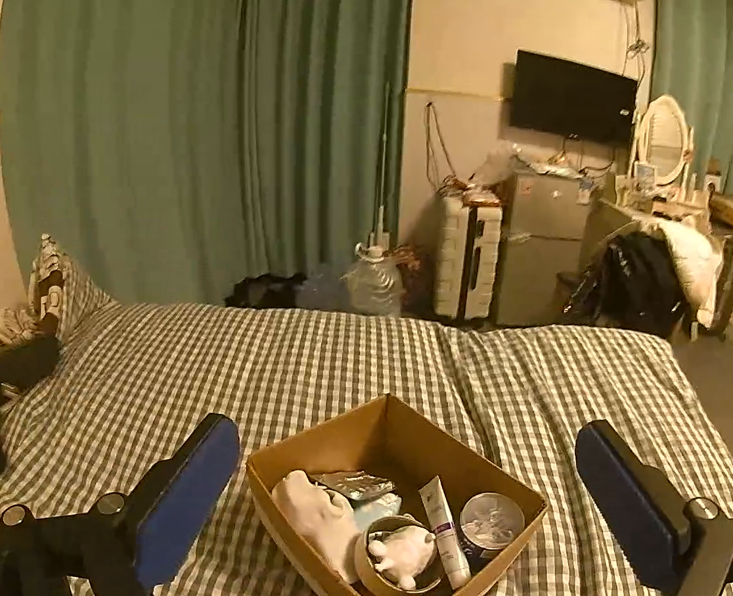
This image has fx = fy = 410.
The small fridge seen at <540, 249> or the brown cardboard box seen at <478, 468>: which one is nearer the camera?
the brown cardboard box
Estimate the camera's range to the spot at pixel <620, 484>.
around 7.6 cm
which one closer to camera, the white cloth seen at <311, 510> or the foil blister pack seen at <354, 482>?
the white cloth
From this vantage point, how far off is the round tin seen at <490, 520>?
around 31.7 cm
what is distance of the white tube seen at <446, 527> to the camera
around 32.5 cm
